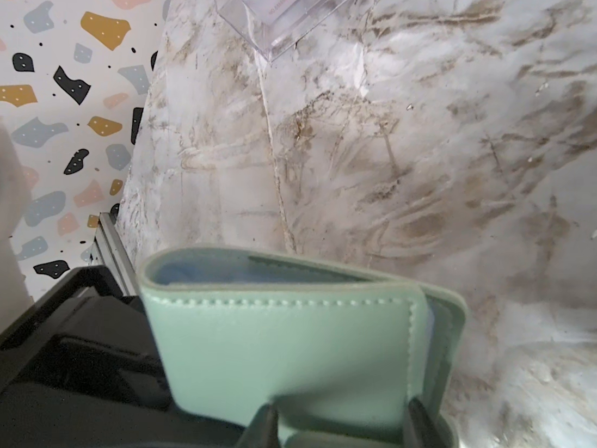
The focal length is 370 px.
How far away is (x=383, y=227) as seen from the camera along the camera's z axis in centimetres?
19.6

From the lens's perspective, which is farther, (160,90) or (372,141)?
(160,90)

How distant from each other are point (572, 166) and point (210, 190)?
289mm

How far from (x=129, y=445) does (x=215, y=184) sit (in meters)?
0.26

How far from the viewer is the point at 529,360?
135 millimetres

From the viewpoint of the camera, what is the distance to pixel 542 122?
13.8 cm

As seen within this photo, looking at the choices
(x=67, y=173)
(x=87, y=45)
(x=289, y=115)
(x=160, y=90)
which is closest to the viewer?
(x=289, y=115)

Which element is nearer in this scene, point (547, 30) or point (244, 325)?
point (244, 325)

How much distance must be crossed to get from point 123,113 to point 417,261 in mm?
526

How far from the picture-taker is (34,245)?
1.947 ft

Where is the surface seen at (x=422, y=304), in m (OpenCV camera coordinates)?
(0.026, 0.015, 0.073)

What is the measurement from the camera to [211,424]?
0.359ft

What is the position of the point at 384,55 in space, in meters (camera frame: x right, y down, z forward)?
(0.050, -0.091, 0.204)

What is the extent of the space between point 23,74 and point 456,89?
1.775ft

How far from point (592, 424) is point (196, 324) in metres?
0.14

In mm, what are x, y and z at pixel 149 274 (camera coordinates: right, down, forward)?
(-35, 11, 94)

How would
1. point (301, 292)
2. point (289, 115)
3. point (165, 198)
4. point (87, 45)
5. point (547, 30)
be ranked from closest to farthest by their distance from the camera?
point (301, 292) < point (547, 30) < point (289, 115) < point (165, 198) < point (87, 45)

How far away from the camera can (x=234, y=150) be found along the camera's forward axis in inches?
12.70

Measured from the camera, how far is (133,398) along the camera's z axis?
0.431ft

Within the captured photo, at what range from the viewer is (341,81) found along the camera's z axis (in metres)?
0.23

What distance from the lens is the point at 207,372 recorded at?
0.10m

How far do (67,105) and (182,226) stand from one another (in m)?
0.28

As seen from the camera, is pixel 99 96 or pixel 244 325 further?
pixel 99 96
